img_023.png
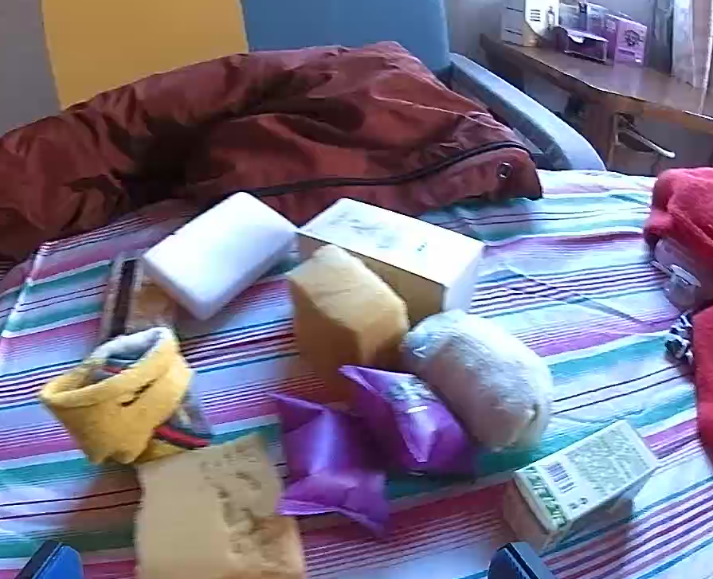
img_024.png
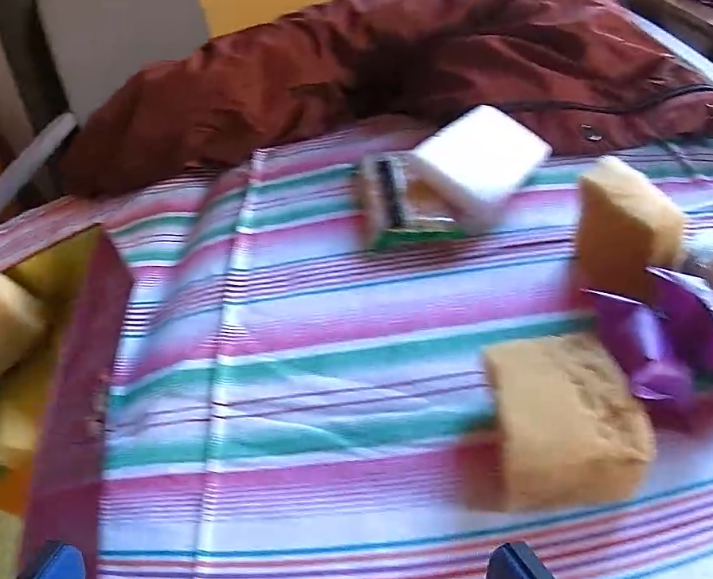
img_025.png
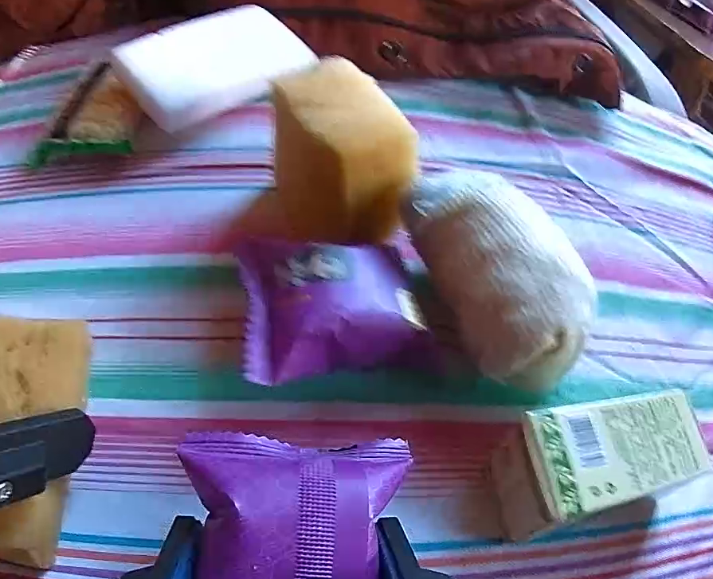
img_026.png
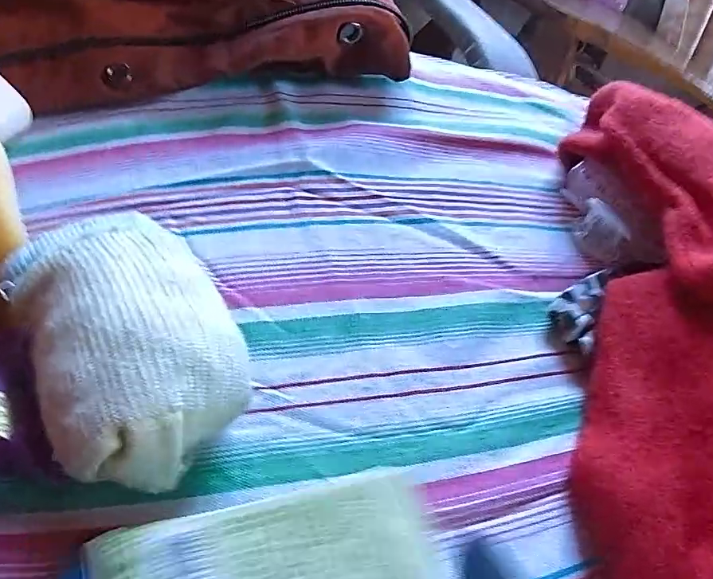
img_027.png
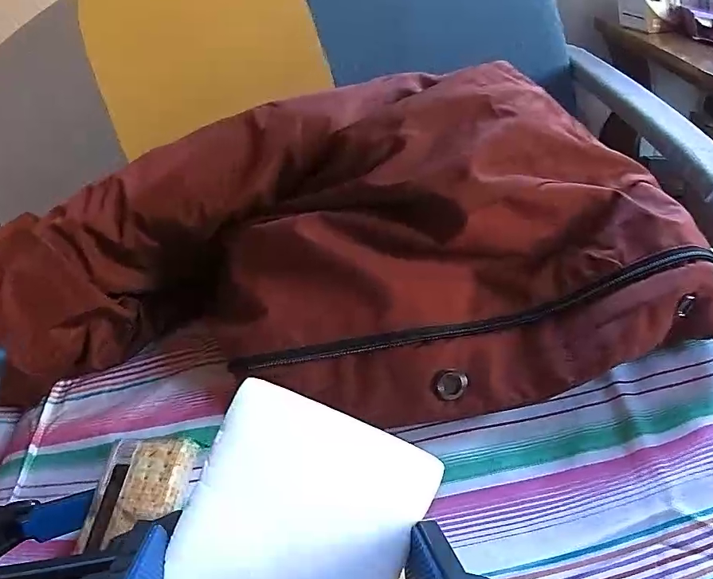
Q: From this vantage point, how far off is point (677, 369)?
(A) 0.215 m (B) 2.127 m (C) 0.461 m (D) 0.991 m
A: (A) 0.215 m
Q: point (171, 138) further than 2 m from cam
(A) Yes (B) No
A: (B) No
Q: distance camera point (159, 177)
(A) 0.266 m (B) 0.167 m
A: (A) 0.266 m
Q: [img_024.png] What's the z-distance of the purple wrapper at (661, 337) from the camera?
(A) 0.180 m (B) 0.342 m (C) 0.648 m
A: (A) 0.180 m
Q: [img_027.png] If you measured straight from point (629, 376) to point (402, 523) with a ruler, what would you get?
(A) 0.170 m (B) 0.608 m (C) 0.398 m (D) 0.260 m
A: (A) 0.170 m
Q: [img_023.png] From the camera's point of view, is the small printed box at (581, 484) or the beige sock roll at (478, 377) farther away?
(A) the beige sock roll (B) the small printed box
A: (A) the beige sock roll
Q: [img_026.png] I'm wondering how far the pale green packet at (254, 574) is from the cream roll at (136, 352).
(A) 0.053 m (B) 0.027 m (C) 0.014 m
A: (A) 0.053 m
